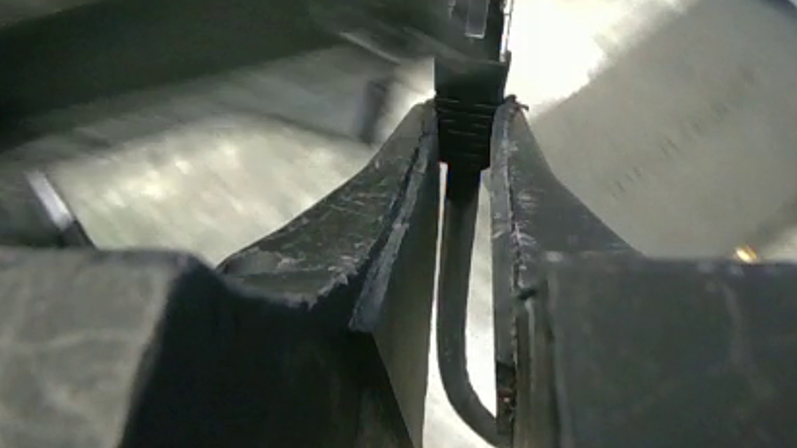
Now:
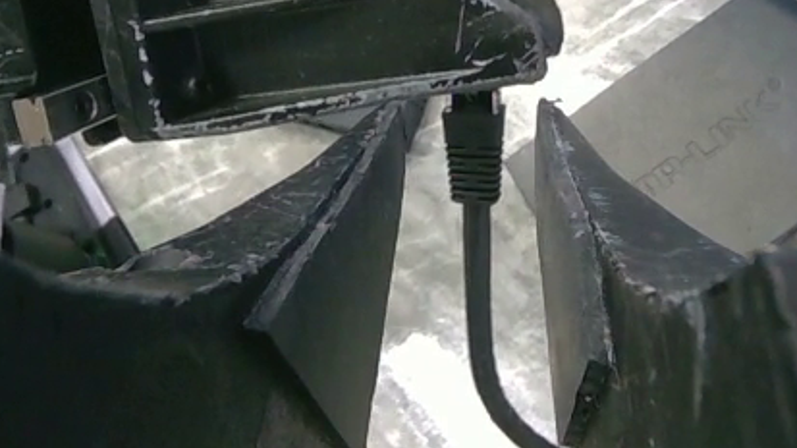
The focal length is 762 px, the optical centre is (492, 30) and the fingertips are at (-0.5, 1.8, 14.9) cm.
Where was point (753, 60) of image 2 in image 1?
[727, 51]
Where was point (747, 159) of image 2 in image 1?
[719, 154]
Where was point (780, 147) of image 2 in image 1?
[752, 141]
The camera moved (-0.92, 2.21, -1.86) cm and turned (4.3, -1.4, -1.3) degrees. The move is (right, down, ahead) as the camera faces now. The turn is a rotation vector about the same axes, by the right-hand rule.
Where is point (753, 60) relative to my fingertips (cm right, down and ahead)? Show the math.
In image 1: (727, 51)
Lens distortion: small
Without the rotation = (727, 51) rotated by (-4.3, 1.4, 1.3) degrees = (748, 114)
Disparity in y = 114 - 60 = 54 px
Pixels from centre = 114 - 30 = 84 px
Depth = (focal length * move down - pixels from centre * move ahead) / disparity = (762 * 2.21 - 84 * (-1.86)) / 54 = (1684.02 - (-156.24)) / 54 = 1840.26 / 54 = 34.1 cm
Right of the camera = (x - centre x) * depth / focal length = (753 - 492) * 34.1 / 762 = 11.7 cm
Down from the camera = (y - centre y) * depth / focal length = (60 - 30) * 34.1 / 762 = 1.3 cm
From the fingertips = (right, down, depth) - fingertips = (11.7, 1.3, 34.1) - (-0.5, 1.8, 14.9) = (12.2, -0.5, 19.2) cm
Would the fingertips close on that exact spot? no
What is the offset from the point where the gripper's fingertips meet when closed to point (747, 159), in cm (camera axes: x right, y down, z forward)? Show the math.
In image 1: (719, 154)
Lens distortion: small
Without the rotation = (719, 154) rotated by (-4.3, 1.4, 1.3) degrees = (740, 220)
Disparity in y = 220 - 159 = 61 px
Pixels from centre = 220 - 30 = 190 px
Depth = (focal length * move down - pixels from centre * move ahead) / disparity = (762 * 2.21 - 190 * (-1.86)) / 61 = (1684.02 - (-353.4)) / 61 = 2037.42 / 61 = 33.4 cm
Right of the camera = (x - centre x) * depth / focal length = (747 - 492) * 33.4 / 762 = 11.2 cm
Down from the camera = (y - centre y) * depth / focal length = (159 - 30) * 33.4 / 762 = 5.7 cm
From the fingertips = (right, down, depth) - fingertips = (11.2, 5.7, 33.4) - (-0.5, 1.8, 14.9) = (11.7, 3.9, 18.5) cm
Would the fingertips close on that exact spot? no
